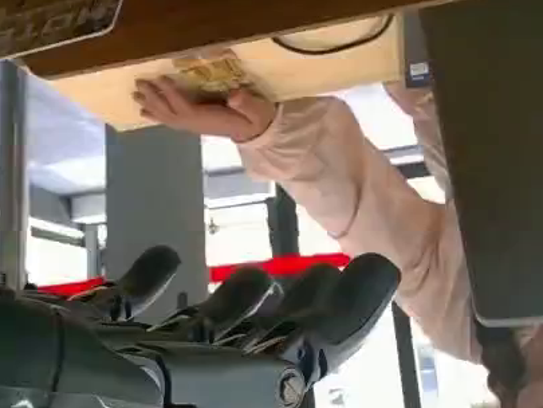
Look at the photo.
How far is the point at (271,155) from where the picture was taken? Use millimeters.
622 millimeters
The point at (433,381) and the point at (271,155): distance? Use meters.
2.695 meters
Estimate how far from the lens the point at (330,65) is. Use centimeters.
52.9 centimeters
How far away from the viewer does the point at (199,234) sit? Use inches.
43.0 inches
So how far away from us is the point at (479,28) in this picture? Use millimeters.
281 millimeters
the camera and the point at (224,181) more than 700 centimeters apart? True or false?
False
